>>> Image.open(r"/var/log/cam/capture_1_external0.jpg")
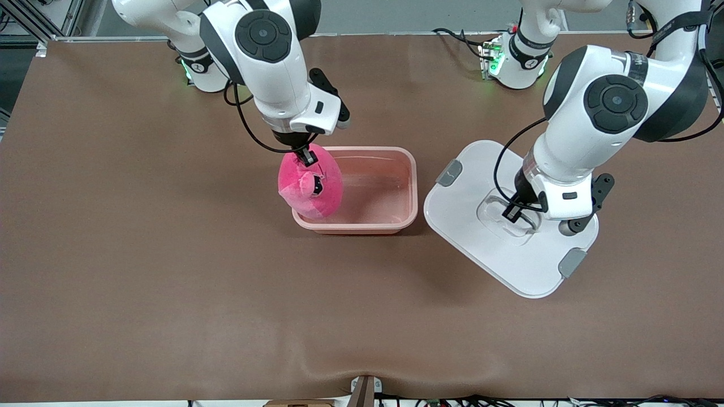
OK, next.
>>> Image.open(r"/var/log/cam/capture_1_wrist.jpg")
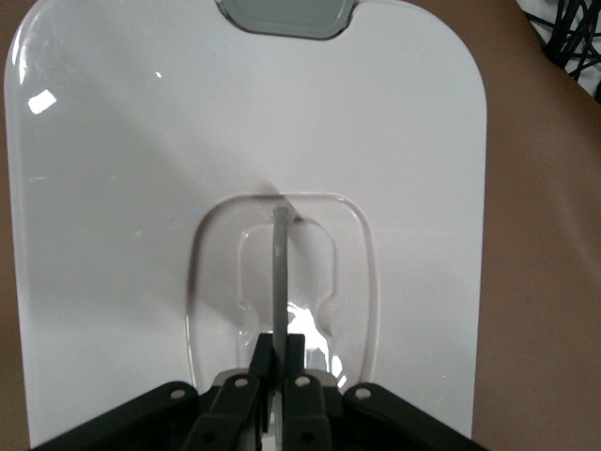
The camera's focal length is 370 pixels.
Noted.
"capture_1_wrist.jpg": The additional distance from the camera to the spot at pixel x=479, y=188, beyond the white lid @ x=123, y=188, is 30 mm.
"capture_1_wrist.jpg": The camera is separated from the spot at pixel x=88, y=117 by 183 mm.
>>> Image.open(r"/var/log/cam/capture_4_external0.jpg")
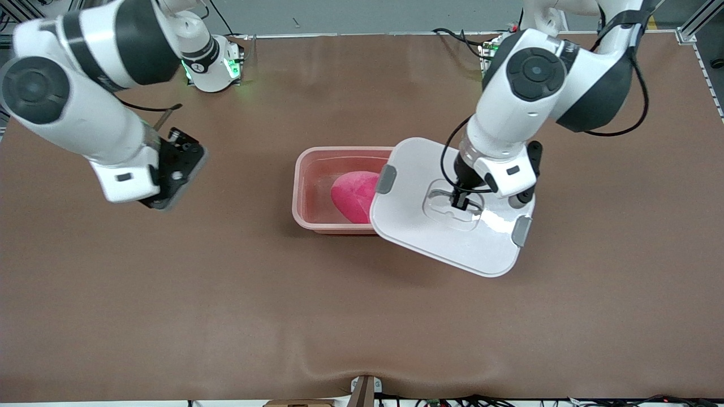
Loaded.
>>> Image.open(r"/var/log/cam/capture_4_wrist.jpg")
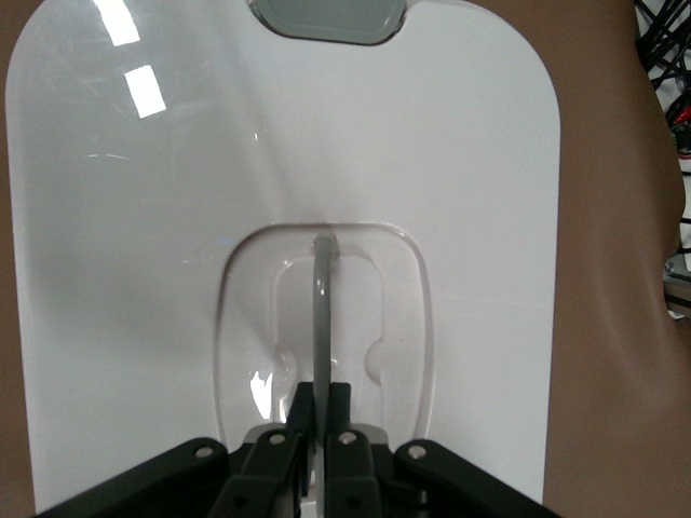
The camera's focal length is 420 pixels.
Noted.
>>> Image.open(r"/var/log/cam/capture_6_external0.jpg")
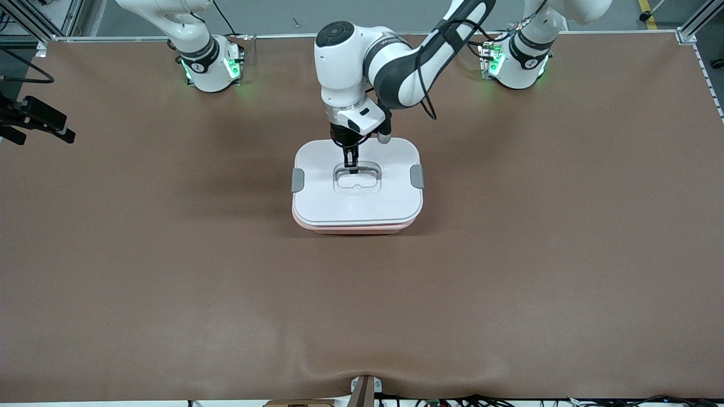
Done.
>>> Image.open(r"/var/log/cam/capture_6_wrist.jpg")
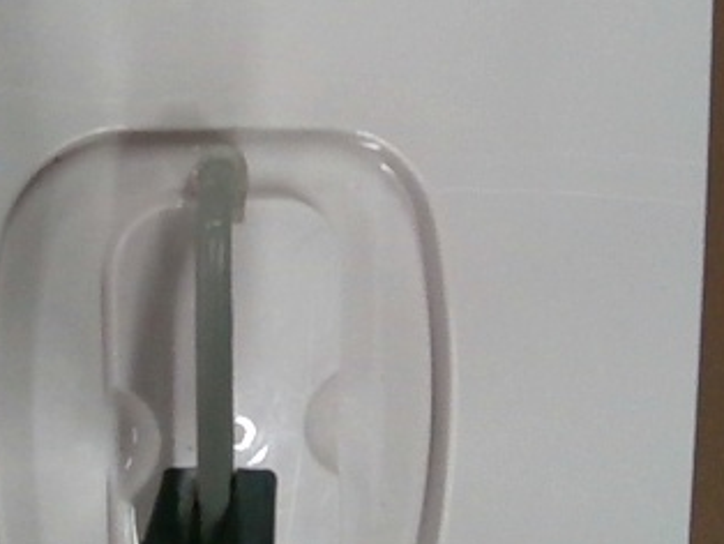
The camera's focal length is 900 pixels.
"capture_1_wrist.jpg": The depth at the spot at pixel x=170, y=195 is 199 mm.
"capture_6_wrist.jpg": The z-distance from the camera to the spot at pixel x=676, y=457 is 268 mm.
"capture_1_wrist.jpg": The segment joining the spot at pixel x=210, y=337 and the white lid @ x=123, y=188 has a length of 94 mm.
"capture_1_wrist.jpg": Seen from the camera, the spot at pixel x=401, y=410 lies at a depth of 102 mm.
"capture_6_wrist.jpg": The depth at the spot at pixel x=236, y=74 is 214 mm.
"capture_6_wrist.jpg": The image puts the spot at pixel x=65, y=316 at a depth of 210 mm.
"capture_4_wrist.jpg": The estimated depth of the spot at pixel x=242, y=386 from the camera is 194 mm.
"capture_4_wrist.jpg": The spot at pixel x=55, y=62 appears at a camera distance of 172 mm.
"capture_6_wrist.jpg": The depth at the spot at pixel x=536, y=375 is 250 mm.
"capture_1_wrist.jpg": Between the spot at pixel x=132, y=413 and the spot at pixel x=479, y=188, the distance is 212 mm.
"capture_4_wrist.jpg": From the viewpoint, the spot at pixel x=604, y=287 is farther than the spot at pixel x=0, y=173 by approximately 322 mm.
